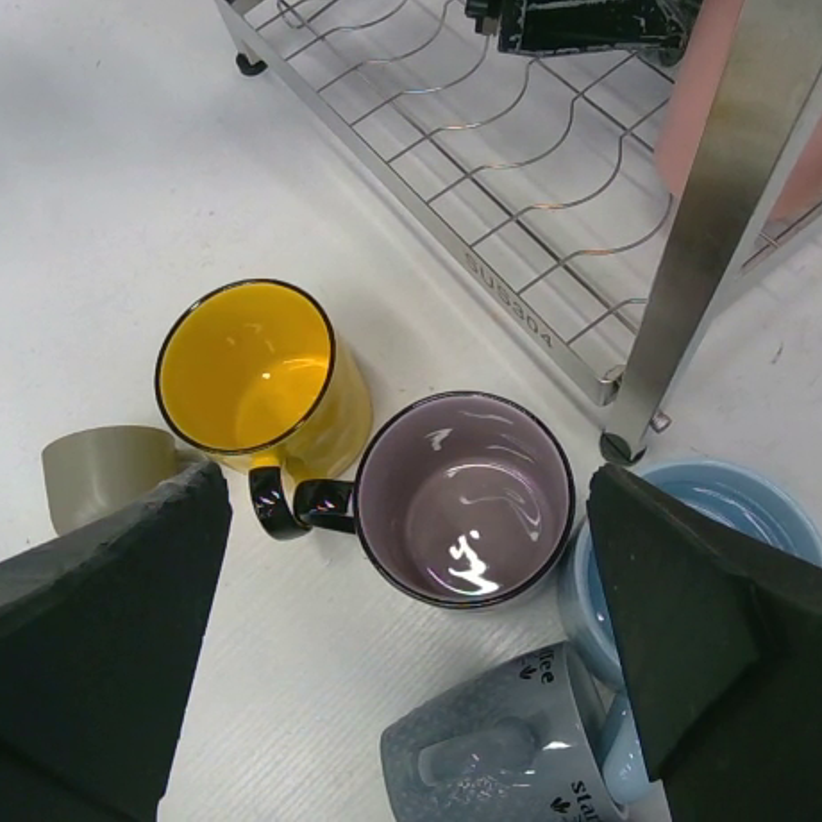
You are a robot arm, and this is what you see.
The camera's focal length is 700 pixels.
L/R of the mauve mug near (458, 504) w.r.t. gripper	right
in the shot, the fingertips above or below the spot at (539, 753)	above
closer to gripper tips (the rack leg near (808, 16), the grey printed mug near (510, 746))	rack leg
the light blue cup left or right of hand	right
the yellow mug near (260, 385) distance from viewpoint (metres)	0.401
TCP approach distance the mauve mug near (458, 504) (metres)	0.101
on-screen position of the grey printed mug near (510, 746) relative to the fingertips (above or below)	below
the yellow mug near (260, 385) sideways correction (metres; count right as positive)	-0.089
